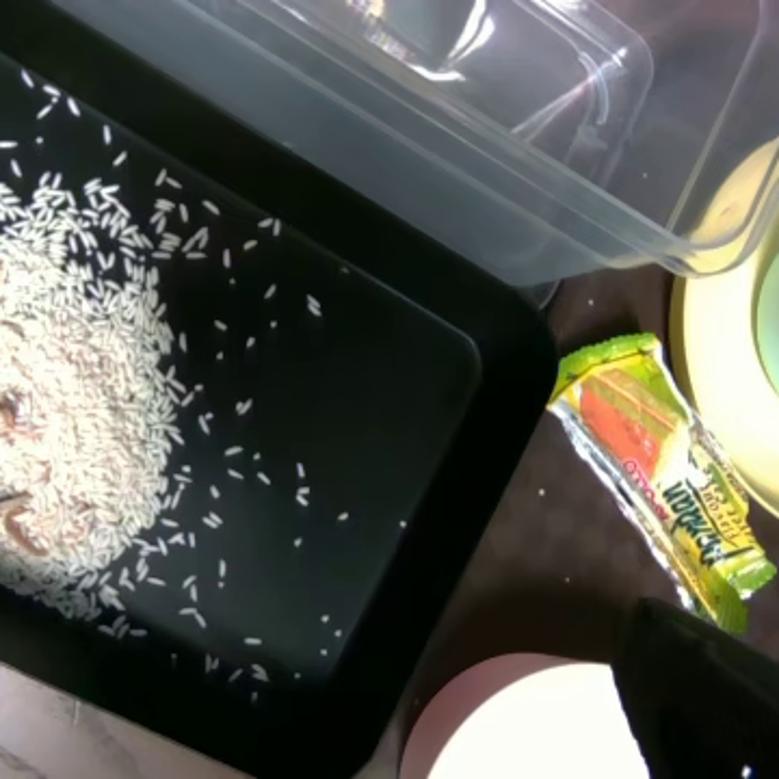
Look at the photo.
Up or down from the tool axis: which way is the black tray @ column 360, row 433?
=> You'd move down.
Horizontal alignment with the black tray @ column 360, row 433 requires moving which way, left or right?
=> Should be right.
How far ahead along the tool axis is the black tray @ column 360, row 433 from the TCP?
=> Roughly 17.1 cm ahead of the tips.
